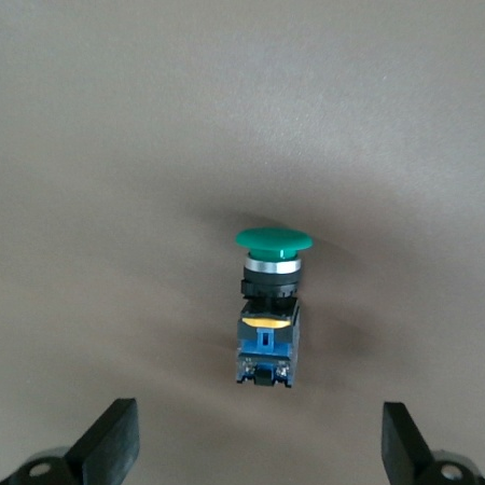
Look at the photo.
- Is the pointing axis of your fingers within 30 mm of the green cap? Return a boolean.
- False
- Would the gripper still be short of the green cap after advancing 21 mm in the direction it points? Return a boolean.
- True
